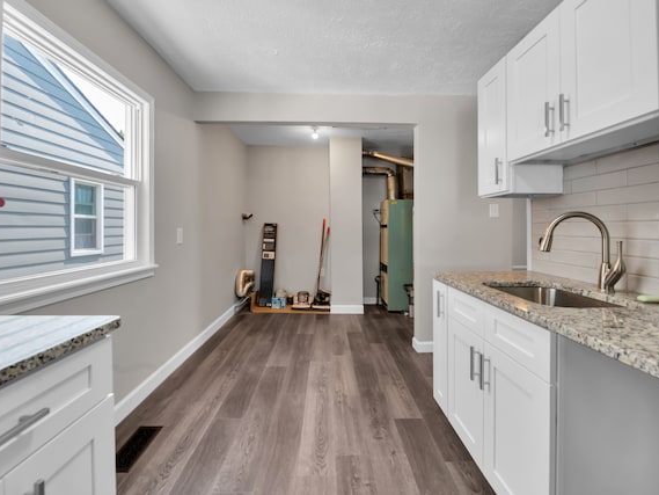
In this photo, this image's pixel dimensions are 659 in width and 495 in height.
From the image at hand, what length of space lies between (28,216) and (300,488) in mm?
1740

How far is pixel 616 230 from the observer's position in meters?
1.43

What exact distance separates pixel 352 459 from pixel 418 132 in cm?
276

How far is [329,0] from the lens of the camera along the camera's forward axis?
187cm

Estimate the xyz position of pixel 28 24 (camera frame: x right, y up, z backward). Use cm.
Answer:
(-131, 97, -146)

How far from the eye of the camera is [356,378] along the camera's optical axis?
8.32 ft

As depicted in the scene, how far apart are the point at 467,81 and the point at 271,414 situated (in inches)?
122

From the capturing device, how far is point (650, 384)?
93 cm

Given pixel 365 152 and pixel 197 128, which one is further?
pixel 365 152

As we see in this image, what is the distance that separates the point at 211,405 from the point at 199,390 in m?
0.26

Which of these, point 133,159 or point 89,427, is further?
point 133,159

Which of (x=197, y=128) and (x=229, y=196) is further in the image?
(x=229, y=196)

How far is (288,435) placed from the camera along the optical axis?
6.00ft

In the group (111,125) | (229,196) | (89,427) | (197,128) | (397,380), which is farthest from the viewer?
(229,196)

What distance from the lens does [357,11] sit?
1959mm

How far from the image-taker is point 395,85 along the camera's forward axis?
9.55 feet

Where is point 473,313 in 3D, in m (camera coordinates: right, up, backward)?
(0.69, -0.32, -1.53)

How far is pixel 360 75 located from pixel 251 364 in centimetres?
264

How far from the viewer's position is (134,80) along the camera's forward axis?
86.7 inches

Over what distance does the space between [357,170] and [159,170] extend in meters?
2.64

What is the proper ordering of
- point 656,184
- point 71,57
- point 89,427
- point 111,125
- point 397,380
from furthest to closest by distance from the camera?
1. point 397,380
2. point 111,125
3. point 71,57
4. point 656,184
5. point 89,427

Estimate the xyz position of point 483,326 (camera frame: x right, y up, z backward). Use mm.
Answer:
(687, -350, -1410)

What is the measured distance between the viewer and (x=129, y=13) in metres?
2.03
